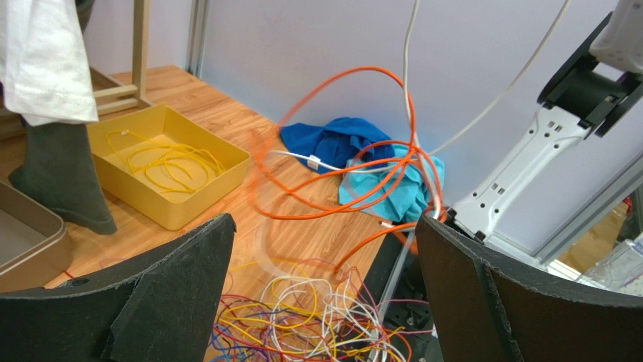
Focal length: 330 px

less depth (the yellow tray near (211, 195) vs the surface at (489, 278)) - the surface at (489, 278)
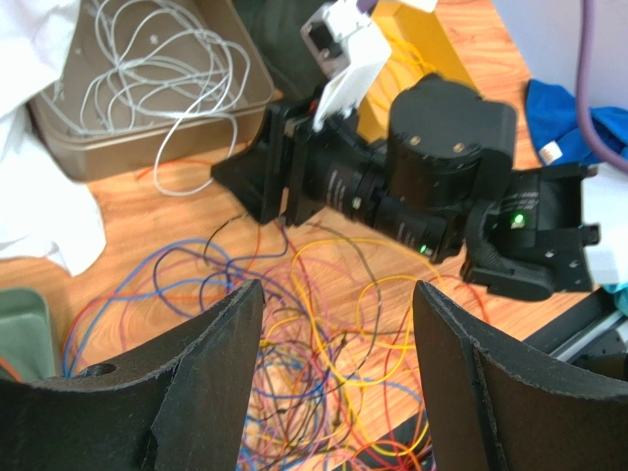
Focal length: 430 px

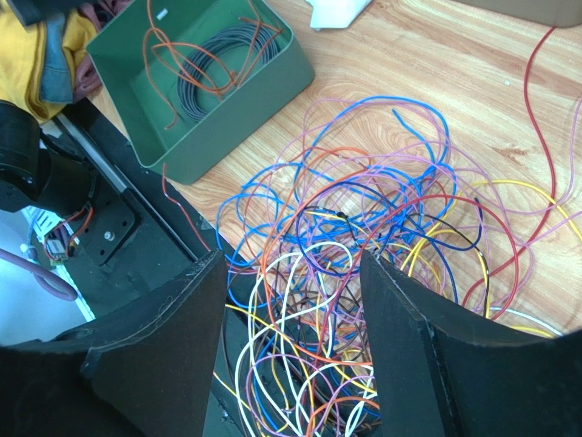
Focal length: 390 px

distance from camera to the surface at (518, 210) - 281 mm
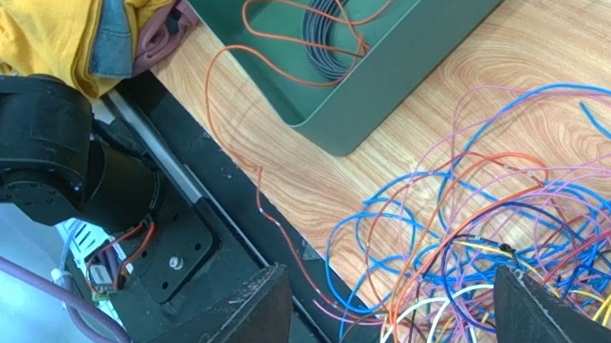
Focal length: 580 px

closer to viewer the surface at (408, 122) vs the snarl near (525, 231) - the snarl near (525, 231)
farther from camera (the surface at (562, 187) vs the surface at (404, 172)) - the surface at (404, 172)
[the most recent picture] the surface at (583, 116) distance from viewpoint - 339 mm
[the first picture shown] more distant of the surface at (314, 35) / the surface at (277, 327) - the surface at (314, 35)
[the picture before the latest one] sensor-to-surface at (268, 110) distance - 380 mm
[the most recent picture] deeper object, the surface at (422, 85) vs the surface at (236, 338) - the surface at (422, 85)
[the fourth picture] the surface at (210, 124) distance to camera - 526 mm
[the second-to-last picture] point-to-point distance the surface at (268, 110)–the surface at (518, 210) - 233 mm
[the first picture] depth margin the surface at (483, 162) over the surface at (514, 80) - 95 mm
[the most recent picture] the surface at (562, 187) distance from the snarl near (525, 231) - 34 mm
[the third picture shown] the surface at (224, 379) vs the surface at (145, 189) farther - the surface at (145, 189)
